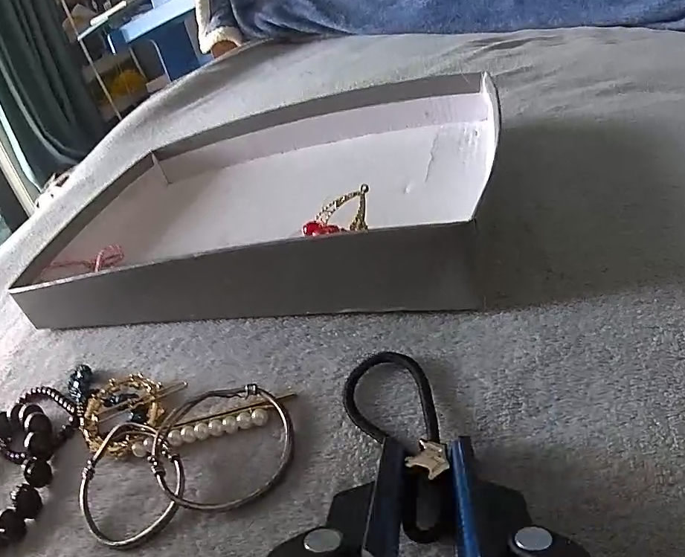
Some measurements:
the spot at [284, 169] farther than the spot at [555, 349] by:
184 millimetres.
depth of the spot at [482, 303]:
154 millimetres.
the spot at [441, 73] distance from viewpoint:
433 millimetres.
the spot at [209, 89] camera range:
735 millimetres.
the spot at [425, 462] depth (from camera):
110 millimetres.
